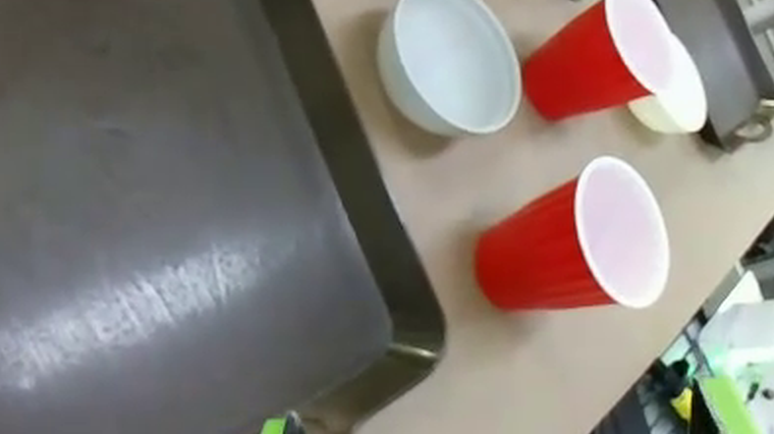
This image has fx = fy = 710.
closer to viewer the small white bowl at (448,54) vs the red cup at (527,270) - the red cup
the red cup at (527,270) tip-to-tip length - 12.5cm
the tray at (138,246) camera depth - 32.2cm
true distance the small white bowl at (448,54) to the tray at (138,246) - 27.4cm
